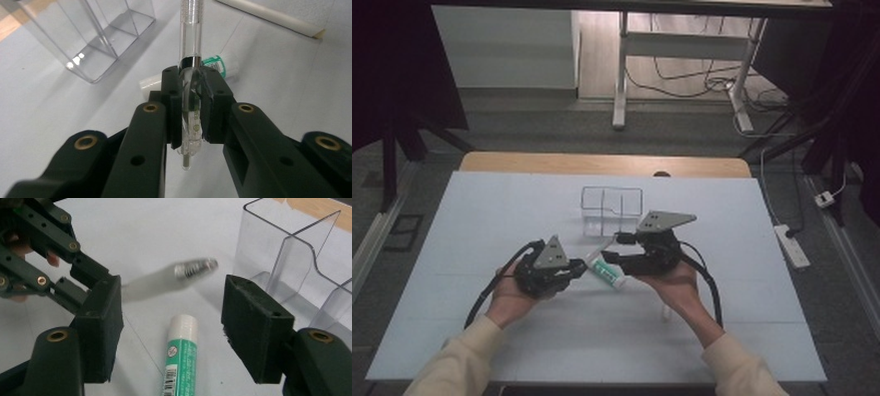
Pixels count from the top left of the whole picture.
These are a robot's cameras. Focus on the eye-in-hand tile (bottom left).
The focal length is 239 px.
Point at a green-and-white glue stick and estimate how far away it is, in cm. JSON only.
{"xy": [175, 367], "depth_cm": 18.0}
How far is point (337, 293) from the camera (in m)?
0.14
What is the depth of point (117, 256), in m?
0.32
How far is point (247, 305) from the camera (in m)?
0.08
